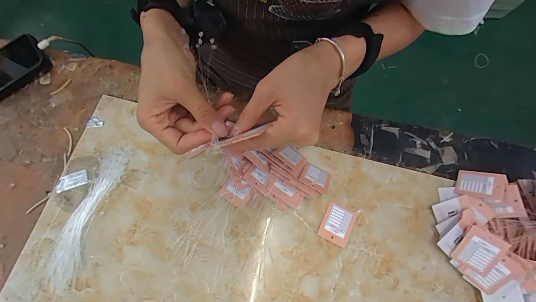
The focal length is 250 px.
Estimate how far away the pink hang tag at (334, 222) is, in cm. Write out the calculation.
Opposite edges: (345, 208), (330, 241)
Physical size ≈ 4.9 cm
Apparent size = √((345 - 330)² + (241 - 208)²) = 36 px
Distance = focal length · physical size / apparent size = 250 · 4.9 / 36 = 34.0 cm
